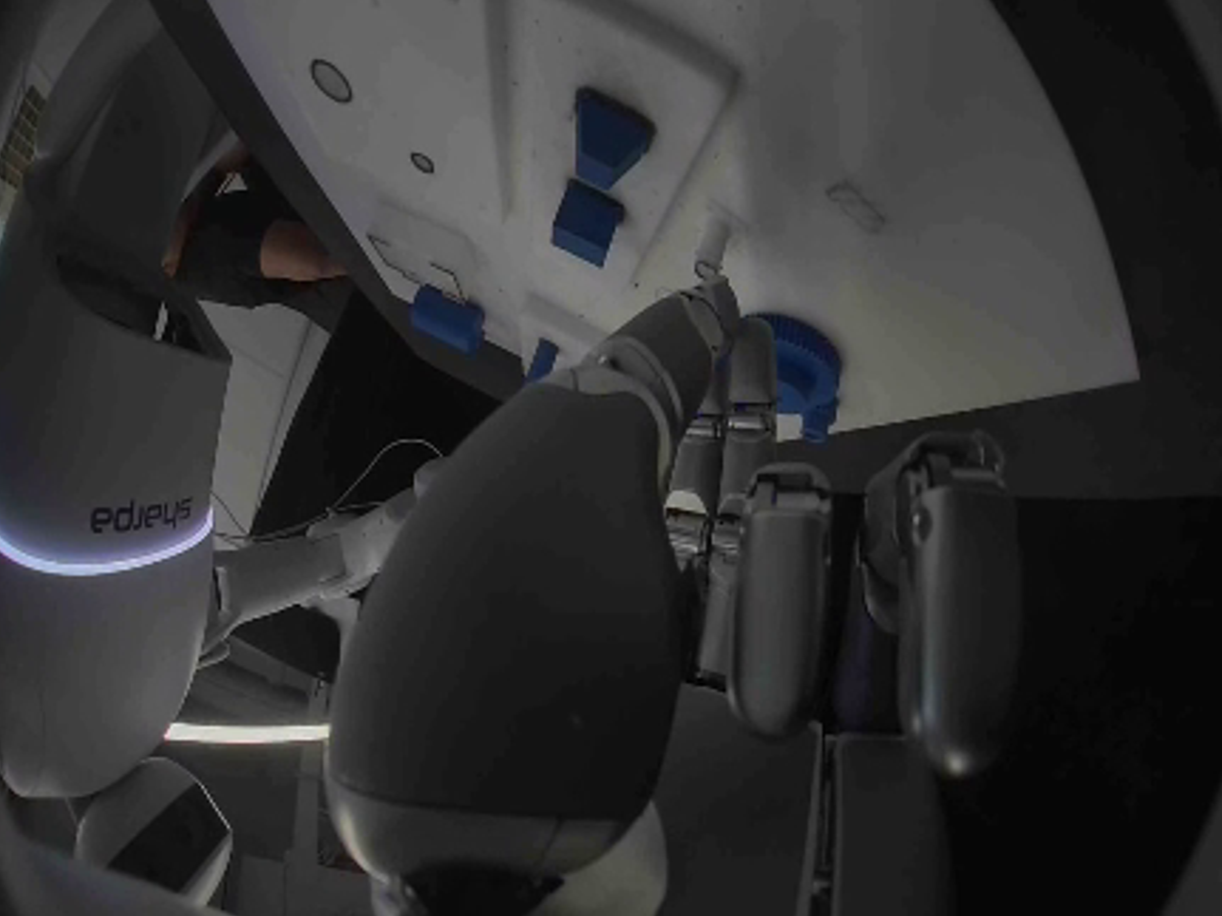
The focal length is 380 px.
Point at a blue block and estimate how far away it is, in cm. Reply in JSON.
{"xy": [611, 137], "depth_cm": 8.8}
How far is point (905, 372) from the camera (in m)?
0.136
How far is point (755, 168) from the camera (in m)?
0.097
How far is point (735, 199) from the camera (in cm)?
11.1
